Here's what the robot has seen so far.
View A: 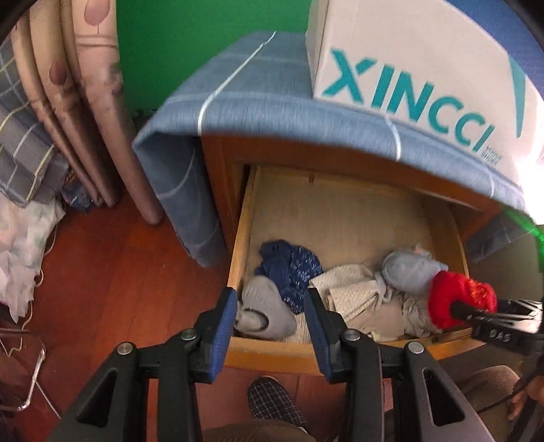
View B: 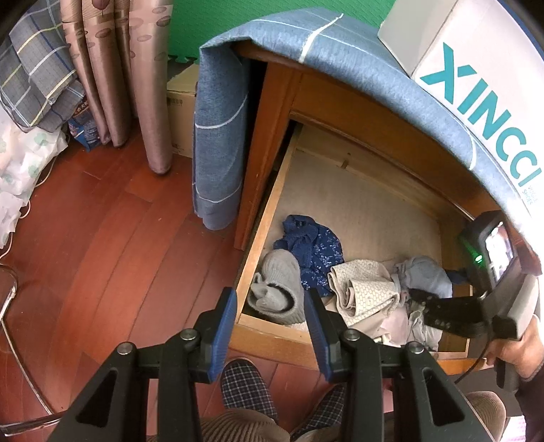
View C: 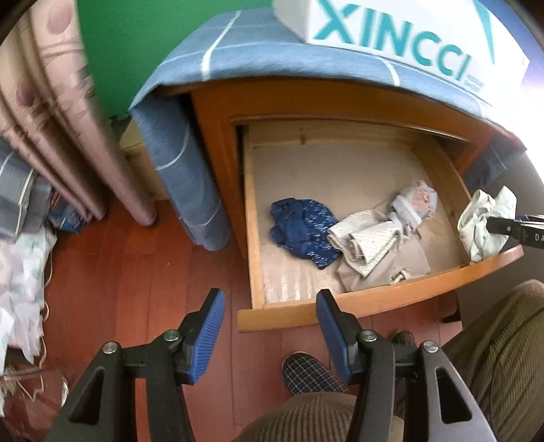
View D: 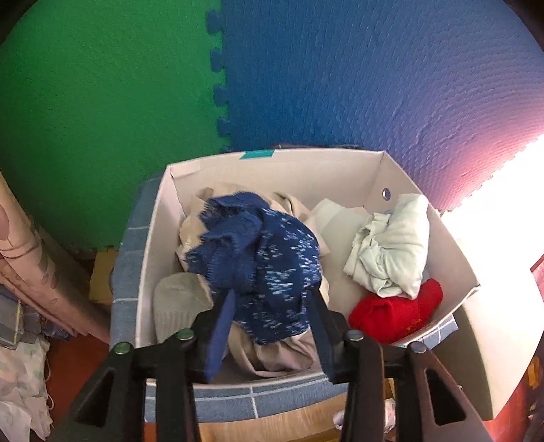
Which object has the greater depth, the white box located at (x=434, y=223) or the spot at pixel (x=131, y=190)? The spot at pixel (x=131, y=190) is further.
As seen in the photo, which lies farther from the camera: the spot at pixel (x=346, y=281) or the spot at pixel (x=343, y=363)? The spot at pixel (x=346, y=281) is further away.
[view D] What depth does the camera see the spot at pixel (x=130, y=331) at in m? 0.203 m.
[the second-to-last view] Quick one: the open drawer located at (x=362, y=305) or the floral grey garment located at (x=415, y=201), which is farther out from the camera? It's the floral grey garment.
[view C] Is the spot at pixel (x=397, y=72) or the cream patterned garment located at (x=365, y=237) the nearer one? The spot at pixel (x=397, y=72), by the look of it.
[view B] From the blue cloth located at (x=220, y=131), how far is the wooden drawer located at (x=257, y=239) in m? Straight line: 0.103 m.
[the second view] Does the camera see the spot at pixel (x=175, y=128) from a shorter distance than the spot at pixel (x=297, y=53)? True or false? false
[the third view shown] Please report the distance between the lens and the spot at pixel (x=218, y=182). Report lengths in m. The depth is 0.289 m.
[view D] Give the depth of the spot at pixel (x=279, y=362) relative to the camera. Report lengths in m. 0.125 m, roughly.
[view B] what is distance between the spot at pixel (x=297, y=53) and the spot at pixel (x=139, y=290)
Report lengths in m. Roughly 0.546 m.
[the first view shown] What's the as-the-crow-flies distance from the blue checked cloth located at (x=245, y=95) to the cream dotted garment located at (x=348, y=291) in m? About 0.231 m, straight-line.
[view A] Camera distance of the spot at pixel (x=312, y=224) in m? About 0.351 m.
